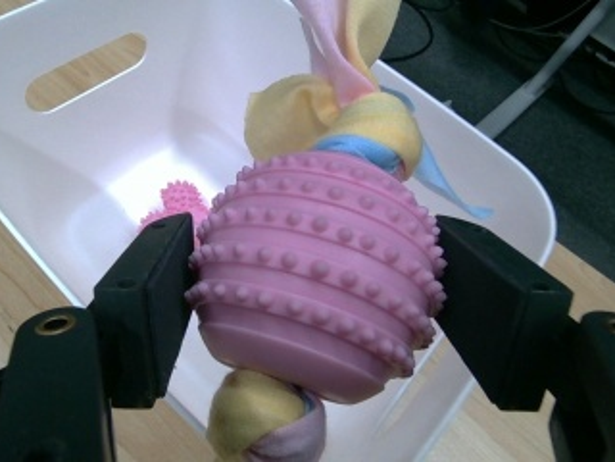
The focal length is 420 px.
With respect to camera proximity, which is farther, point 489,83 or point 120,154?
point 489,83

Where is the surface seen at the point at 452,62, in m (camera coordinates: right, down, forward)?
(0.510, -0.595, 1.510)

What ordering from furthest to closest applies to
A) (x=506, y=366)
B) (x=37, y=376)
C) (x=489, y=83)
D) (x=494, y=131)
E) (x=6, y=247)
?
(x=489, y=83) > (x=494, y=131) > (x=6, y=247) > (x=506, y=366) > (x=37, y=376)

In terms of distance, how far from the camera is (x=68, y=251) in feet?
0.920

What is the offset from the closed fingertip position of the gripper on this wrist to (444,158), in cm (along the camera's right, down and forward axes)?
(7.2, -4.5, 11.4)

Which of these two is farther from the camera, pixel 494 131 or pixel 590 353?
pixel 494 131

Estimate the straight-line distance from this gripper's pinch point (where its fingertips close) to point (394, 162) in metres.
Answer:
0.032

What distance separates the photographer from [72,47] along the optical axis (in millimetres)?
226

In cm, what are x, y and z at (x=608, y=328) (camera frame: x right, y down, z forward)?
(4.7, 1.5, 6.8)

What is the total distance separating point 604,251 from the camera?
4.011 ft

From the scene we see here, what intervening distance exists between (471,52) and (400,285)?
5.630 ft

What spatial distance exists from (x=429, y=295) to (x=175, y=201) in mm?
235

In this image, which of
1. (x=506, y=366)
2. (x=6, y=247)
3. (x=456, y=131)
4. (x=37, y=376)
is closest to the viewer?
(x=37, y=376)

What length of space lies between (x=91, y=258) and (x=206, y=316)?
24.2cm

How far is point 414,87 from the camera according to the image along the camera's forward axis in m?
0.215

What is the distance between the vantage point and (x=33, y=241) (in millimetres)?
243

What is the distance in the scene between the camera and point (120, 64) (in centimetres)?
38.3

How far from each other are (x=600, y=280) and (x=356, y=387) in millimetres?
373

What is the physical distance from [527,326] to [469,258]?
1.8cm

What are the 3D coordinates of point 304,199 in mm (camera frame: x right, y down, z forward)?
(-1, -6, 81)

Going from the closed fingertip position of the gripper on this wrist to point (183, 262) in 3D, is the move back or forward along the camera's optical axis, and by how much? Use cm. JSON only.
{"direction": "back", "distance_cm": 2.3}

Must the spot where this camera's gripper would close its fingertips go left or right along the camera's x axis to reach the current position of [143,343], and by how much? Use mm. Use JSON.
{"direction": "left", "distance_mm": 29}

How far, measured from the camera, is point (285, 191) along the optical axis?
0.270ft

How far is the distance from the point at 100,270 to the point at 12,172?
0.276ft

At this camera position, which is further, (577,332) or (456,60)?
(456,60)

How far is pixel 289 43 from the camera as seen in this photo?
0.811 feet

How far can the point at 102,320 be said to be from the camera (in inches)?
2.68
